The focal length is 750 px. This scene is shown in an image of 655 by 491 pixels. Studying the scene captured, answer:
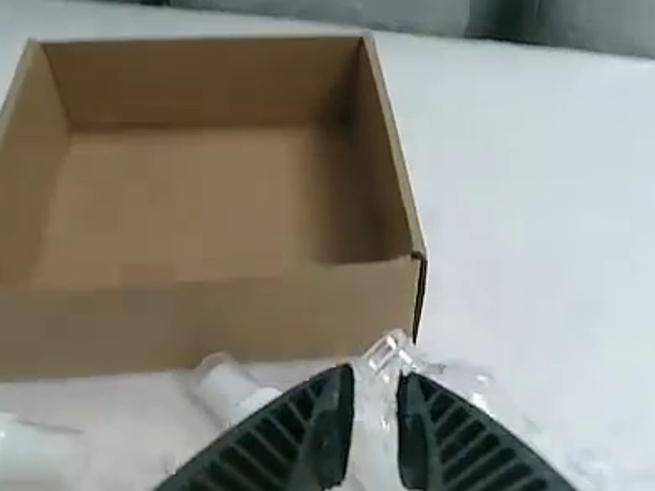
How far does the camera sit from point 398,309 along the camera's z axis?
27.3cm

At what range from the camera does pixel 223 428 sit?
26.8 cm

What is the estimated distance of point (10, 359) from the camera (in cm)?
27.1

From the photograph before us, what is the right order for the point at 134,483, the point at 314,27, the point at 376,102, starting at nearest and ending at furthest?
1. the point at 134,483
2. the point at 376,102
3. the point at 314,27

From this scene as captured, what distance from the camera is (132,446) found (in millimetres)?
264

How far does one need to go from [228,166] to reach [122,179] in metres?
0.048

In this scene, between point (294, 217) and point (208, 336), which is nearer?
point (208, 336)

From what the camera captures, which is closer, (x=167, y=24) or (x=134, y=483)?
(x=134, y=483)

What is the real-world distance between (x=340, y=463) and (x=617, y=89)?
374mm

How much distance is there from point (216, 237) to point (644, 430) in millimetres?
196

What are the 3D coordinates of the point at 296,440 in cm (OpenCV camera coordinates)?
(-0.5, 3.1, 11.8)

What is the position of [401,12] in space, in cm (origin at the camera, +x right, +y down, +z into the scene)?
(4.3, -13.2, 43.3)

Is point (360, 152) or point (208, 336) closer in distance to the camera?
point (208, 336)

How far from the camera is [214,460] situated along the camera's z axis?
0.105 metres

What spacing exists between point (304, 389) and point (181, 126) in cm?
27.8

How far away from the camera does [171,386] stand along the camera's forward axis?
11.07 inches

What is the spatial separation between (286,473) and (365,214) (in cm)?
25.0

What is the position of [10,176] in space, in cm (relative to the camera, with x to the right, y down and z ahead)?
(-12.2, -2.6, 31.0)

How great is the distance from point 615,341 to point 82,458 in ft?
0.679

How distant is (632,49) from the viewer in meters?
0.423

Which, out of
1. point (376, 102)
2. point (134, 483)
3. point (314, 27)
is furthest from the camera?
point (314, 27)

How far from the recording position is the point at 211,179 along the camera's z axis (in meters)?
0.367

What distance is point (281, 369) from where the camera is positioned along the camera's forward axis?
286 mm
